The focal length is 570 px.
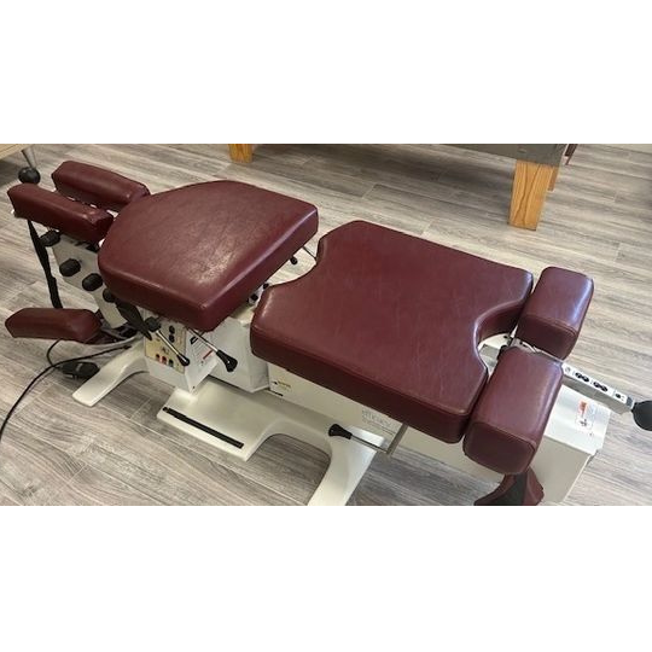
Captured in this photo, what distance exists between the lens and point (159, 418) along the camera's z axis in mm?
1474

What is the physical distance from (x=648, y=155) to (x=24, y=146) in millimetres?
2802

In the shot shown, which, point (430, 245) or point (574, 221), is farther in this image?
point (574, 221)

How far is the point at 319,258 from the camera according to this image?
115cm

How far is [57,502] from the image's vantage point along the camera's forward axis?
1.33 m

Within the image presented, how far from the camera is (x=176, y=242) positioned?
1.14 meters

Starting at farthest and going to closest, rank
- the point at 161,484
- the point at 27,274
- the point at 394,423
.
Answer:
the point at 27,274
the point at 161,484
the point at 394,423

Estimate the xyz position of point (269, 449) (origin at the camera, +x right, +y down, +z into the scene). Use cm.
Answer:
(-14, 31, 142)

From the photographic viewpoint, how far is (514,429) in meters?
0.84

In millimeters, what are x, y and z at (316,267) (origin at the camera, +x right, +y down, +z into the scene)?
(-18, -116, 1121)

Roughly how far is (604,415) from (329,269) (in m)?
0.58

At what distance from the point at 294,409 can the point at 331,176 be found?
1394 millimetres

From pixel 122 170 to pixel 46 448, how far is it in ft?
5.04

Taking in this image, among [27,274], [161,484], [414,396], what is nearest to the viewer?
[414,396]

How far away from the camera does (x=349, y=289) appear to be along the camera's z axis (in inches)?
42.1

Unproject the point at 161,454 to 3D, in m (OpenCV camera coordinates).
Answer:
(-0.41, 0.32, 1.42)

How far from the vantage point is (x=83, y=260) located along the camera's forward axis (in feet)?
4.64

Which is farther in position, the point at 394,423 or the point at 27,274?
the point at 27,274

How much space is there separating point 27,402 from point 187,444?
0.47 m

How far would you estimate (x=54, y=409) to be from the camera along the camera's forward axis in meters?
1.52

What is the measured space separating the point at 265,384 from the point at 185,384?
0.19 metres

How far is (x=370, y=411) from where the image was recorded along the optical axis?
1.11 m
